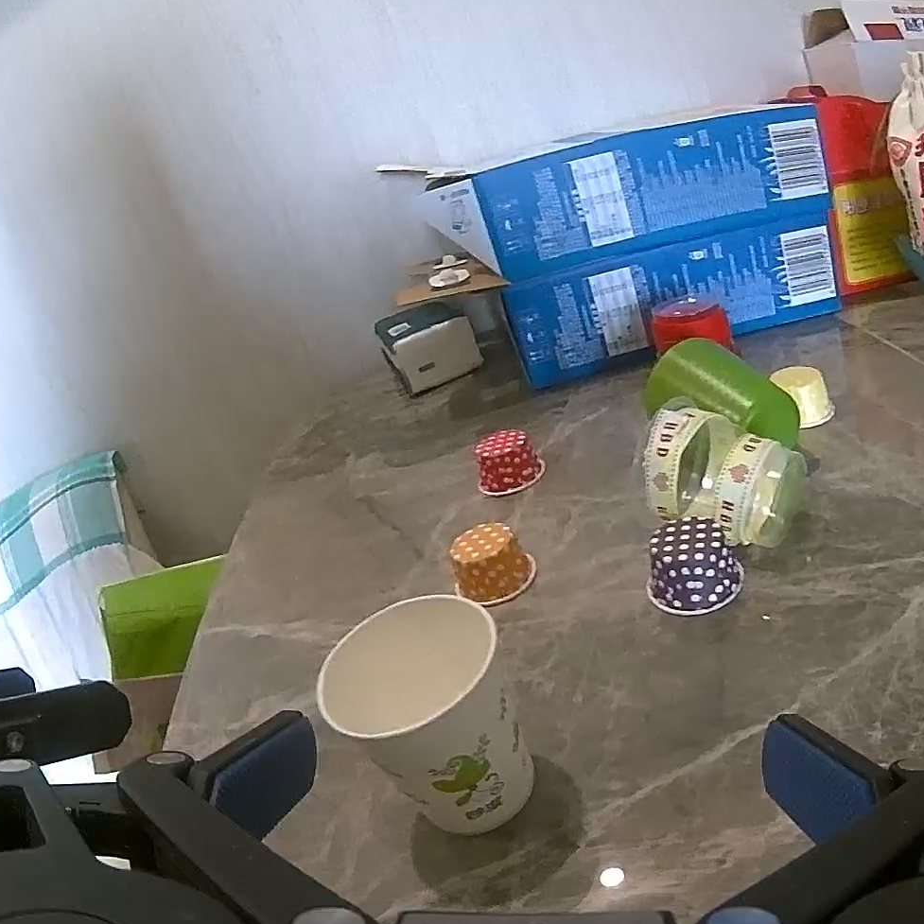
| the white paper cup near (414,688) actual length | 3.7 in |
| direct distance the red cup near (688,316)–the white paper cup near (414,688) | 13.5 in |
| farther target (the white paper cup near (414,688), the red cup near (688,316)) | the red cup |
